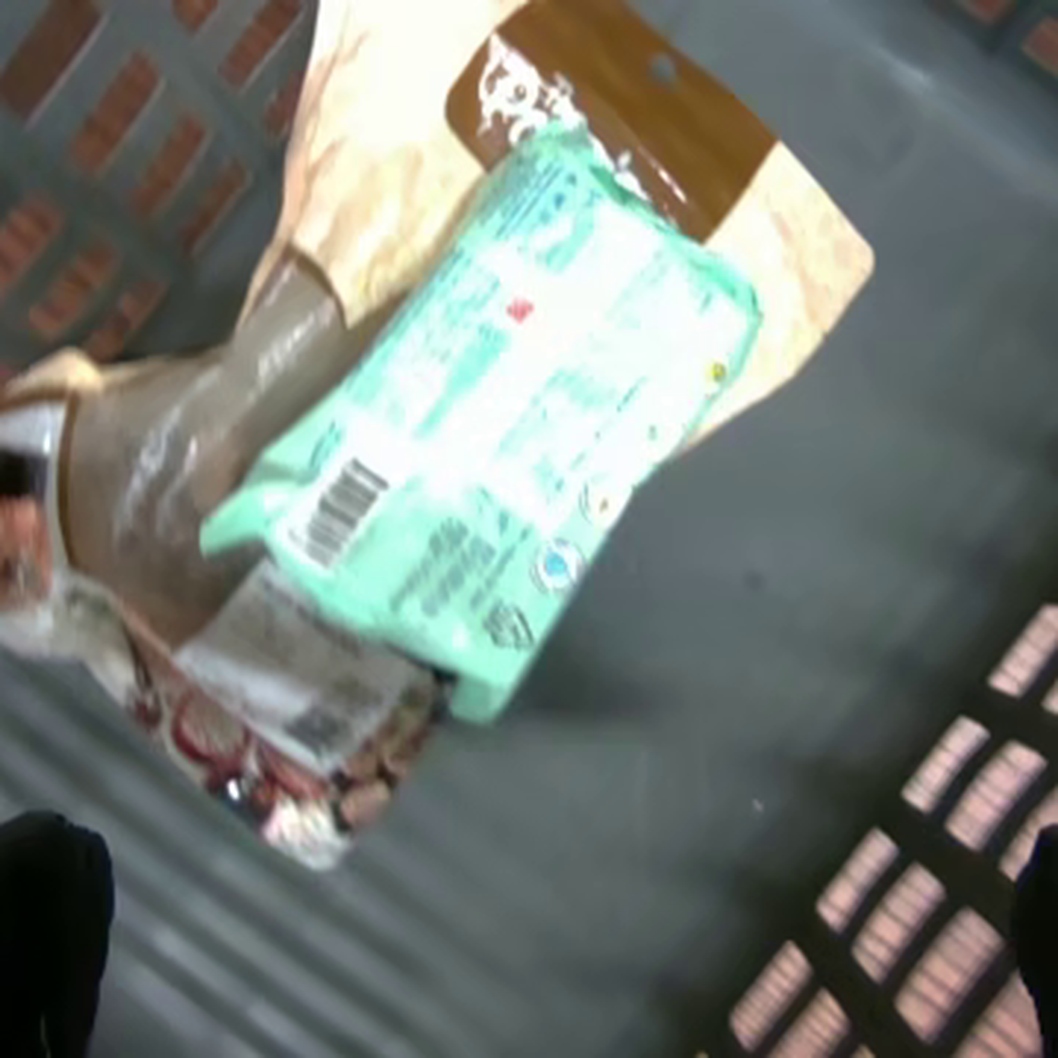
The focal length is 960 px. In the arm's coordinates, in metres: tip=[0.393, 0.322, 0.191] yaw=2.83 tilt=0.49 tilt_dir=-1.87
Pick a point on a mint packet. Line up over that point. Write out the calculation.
Mint packet: pixel (433, 501)
Spot straight below the gripper: (547, 675)
Gap right in the image ≈ -0.025 m
Gap up in the image ≈ 0.044 m
Image right, in the arm's axes = (cos(yaw), sin(yaw)) = (cos(2.83), sin(2.83)) = (-0.952, 0.307)
Image up, in the arm's axes = (-sin(yaw), cos(yaw)) = (-0.307, -0.952)
Move = gap right · image right + gap up · image up = -0.025 · (-0.952, 0.307) + 0.044 · (-0.307, -0.952) = (0.010, -0.050) m
New position = tip + move = (0.393, 0.322) + (0.010, -0.050) = (0.403, 0.272) m
Distance to move = √(0.010² + (-0.050)²) = 0.051 m
Lined up already (within 0.02 m)? 0.051 ≥ 0.02, so no
